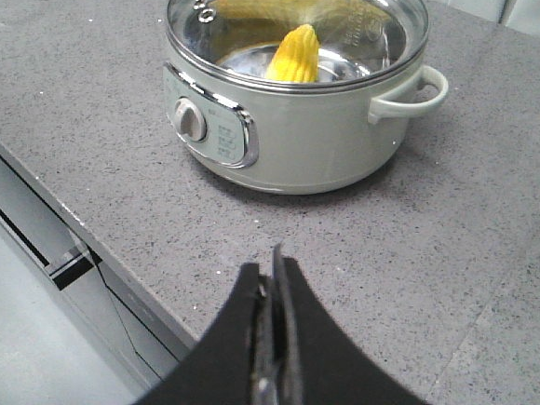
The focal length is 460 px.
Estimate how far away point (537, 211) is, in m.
0.435
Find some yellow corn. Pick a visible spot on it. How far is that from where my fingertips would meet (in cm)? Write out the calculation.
Where the fingertips would meet: pixel (273, 296), depth: about 11.7 cm
Yellow corn: pixel (294, 64), depth: about 44.2 cm
Forward = object depth - fingertip depth = 44.2 - 11.7 = 32.5 cm
Right of the fingertips: about 2.9 cm
Down from the fingertips: about -13.4 cm
Total distance = sqrt(forward^2 + right^2 + down^2) = sqrt(32.5^2 + 2.9^2 + (-13.4)^2) = 35.3 cm
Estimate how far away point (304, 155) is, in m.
0.379
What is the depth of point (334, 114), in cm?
35.4
